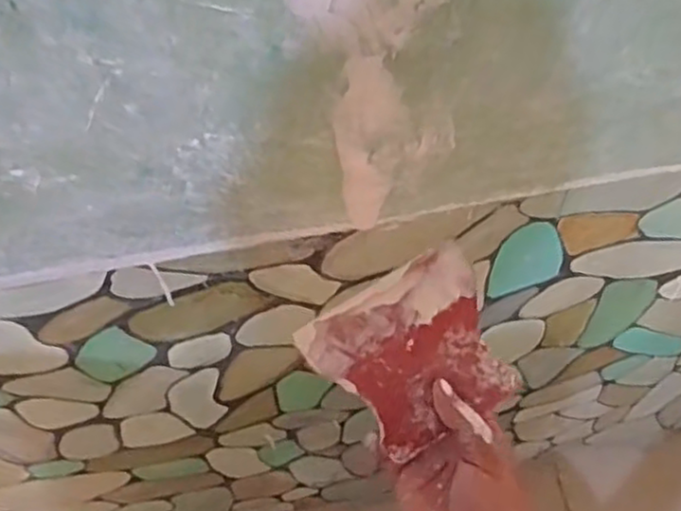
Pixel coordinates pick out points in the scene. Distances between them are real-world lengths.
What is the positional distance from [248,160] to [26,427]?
52.1cm

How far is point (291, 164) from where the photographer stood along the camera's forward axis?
0.557m

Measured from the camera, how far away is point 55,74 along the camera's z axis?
445 mm

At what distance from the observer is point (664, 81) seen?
1.852 ft

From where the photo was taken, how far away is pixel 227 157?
1.773ft

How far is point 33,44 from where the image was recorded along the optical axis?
0.425 m

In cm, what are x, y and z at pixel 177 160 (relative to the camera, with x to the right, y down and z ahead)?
(-12.1, -7.1, 53.0)

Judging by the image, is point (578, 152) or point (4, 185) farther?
point (578, 152)

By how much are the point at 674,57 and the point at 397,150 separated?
225 millimetres

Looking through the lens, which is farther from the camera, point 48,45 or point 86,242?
point 86,242

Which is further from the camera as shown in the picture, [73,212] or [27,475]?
[27,475]

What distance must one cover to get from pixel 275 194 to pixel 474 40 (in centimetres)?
20.0

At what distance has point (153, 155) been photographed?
1.709 feet

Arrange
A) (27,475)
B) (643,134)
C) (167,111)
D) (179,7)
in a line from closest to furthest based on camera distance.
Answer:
(179,7) → (167,111) → (643,134) → (27,475)

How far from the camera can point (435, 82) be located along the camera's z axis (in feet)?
1.693

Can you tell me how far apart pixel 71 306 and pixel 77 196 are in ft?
0.541

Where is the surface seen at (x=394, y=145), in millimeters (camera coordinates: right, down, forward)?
(43, -87, 561)

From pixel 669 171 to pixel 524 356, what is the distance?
40.3 cm

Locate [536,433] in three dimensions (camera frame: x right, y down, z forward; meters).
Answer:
(0.378, 0.344, 1.362)

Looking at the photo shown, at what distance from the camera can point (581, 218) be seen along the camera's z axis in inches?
28.73

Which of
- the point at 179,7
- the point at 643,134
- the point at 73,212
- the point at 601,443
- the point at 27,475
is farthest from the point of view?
the point at 601,443

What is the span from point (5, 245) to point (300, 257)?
252mm

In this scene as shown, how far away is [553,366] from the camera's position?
3.512 feet
